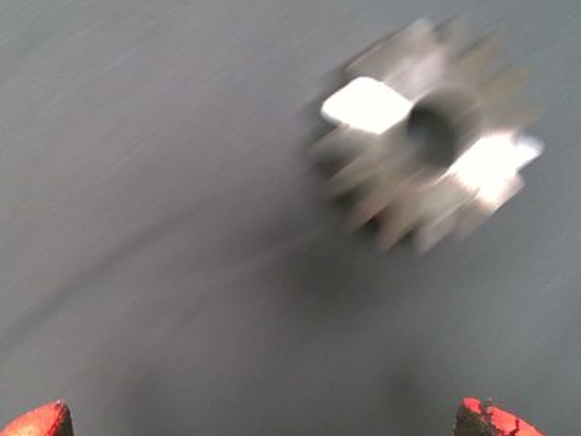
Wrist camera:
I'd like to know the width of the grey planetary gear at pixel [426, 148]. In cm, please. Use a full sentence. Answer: The real-world width of the grey planetary gear at pixel [426, 148] is close to 5.0 cm.
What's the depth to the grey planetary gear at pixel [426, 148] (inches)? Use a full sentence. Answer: In this image, the depth of the grey planetary gear at pixel [426, 148] is roughly 4.5 in.
